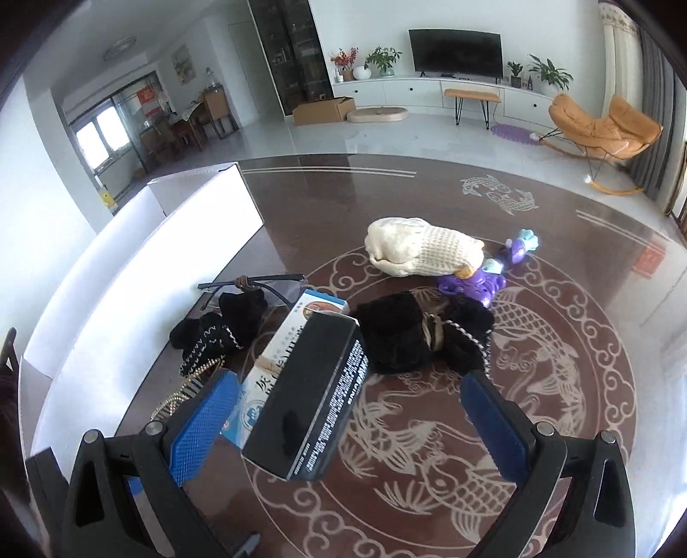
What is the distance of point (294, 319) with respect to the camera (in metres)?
0.211

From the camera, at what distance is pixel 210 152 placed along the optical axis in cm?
289.2

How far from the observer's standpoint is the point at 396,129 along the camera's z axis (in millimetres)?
1900

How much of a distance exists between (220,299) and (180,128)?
460.4 cm

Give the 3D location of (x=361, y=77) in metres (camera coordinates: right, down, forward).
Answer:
(0.143, -2.278, 2.071)

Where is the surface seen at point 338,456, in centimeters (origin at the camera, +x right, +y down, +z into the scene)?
(-0.6, 11.3, 15.9)

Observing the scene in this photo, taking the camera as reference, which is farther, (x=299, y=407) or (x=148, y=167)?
(x=148, y=167)

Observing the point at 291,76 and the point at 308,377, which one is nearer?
the point at 308,377

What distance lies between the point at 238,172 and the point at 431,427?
33.7cm

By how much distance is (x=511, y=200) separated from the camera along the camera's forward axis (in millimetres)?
290

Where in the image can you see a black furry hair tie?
(412, 335)

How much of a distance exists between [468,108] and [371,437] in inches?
105.08

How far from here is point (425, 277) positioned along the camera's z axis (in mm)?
240

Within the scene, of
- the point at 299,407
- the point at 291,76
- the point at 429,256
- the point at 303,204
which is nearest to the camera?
the point at 299,407

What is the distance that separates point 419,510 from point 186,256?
31.9 cm

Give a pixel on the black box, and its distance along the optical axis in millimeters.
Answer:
(307, 399), 132 millimeters

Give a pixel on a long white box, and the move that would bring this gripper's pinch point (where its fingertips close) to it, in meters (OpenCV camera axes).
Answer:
(142, 258), offset (-0.207, -0.073, 0.074)

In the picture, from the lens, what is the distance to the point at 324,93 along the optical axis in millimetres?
2415

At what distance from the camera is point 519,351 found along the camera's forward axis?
17.6cm

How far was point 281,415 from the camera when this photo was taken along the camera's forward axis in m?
0.129

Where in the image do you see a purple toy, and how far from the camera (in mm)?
(490, 279), 201 mm
